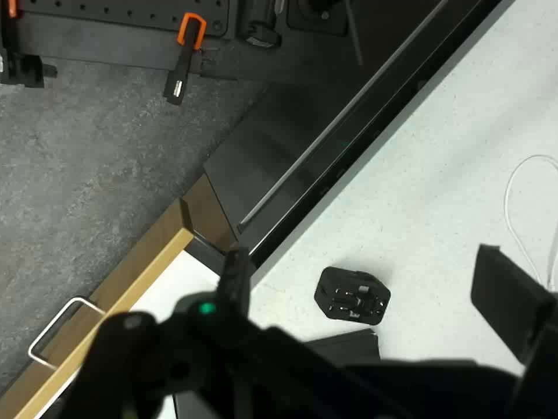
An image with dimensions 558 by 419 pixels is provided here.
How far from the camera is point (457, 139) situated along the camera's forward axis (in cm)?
52.2

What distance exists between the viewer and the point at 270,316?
1.669 ft

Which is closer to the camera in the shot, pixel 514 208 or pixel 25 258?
pixel 514 208

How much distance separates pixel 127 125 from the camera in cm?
124.1

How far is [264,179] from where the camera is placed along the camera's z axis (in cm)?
70.8

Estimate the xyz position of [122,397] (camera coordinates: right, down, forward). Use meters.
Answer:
(-0.031, 0.037, 0.084)

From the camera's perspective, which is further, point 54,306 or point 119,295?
point 54,306

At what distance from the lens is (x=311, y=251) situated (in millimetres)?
501

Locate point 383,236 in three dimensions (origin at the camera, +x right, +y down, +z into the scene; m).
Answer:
(0.129, 0.033, 0.523)

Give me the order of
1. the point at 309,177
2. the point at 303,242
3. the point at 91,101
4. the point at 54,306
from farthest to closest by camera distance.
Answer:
the point at 54,306, the point at 91,101, the point at 309,177, the point at 303,242

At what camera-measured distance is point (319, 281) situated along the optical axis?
19.74 inches

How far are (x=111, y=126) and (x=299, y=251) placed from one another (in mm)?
938

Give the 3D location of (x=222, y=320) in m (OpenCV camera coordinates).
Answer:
(-0.015, 0.029, 0.110)

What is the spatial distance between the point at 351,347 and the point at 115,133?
3.243 ft

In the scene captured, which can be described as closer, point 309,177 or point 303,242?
point 303,242

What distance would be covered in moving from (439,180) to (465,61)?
0.141m

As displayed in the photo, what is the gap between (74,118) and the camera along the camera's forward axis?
120.3 centimetres

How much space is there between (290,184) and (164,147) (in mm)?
784

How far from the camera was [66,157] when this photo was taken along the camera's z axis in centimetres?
122.3

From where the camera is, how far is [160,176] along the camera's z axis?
129.8 centimetres

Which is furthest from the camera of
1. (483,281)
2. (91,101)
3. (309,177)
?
(91,101)

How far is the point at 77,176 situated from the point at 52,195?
0.089 metres

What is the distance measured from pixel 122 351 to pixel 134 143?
124.5 cm
